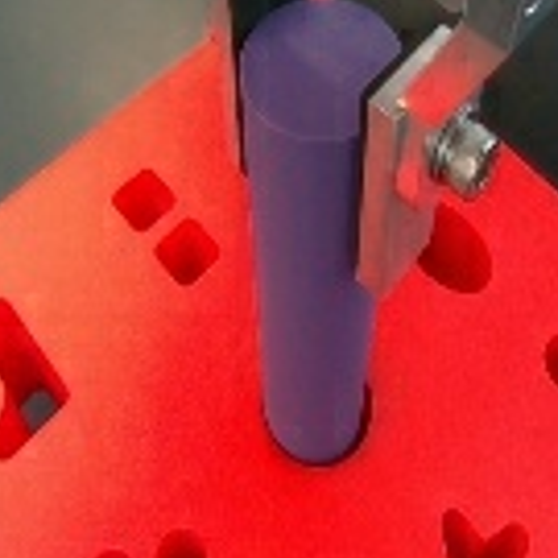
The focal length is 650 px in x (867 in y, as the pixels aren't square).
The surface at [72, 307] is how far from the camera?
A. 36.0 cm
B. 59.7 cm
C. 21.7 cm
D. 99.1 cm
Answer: C
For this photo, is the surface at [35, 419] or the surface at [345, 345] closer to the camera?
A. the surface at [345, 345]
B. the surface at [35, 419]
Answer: A
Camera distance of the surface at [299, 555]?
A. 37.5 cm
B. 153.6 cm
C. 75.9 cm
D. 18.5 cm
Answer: D
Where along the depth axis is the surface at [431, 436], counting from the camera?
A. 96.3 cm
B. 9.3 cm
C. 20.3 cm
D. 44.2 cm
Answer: C
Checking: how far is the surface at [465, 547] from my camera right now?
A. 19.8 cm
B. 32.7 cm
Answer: A
